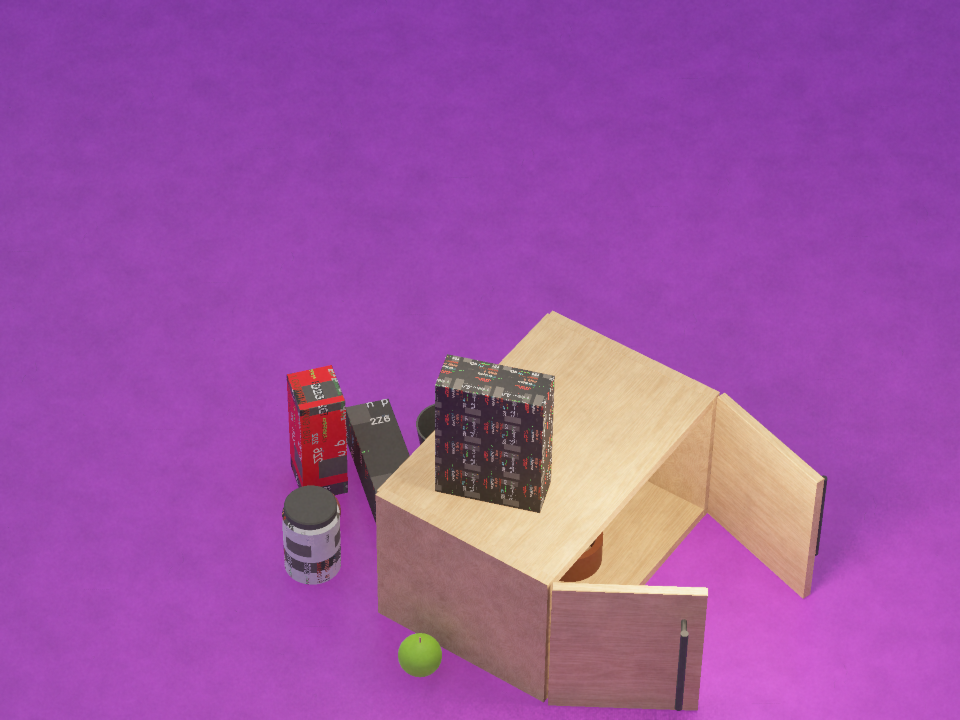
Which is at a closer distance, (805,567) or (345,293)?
(805,567)

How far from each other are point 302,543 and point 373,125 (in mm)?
1001

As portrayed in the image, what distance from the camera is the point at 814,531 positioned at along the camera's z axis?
4691 millimetres

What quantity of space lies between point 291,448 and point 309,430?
0.12 meters

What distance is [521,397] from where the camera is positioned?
14.527 ft

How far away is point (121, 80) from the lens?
5569mm

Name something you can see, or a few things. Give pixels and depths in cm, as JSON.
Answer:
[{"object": "box", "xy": [318, 429], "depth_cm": 481.2}]

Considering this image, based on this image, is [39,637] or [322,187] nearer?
[39,637]

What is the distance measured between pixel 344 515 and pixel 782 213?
0.94 metres

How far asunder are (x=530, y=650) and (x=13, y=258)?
1.19 meters

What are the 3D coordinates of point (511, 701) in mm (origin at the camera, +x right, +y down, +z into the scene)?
(44, 476, 4658)

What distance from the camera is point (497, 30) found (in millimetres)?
5667

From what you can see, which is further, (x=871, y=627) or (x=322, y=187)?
(x=322, y=187)

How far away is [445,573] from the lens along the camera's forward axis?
15.108 ft

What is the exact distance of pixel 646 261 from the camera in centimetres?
527.6

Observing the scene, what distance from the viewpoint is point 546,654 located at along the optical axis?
4585 mm

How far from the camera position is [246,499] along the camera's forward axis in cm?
491.7

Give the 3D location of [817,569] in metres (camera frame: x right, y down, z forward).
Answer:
(0.488, 0.303, 4.832)
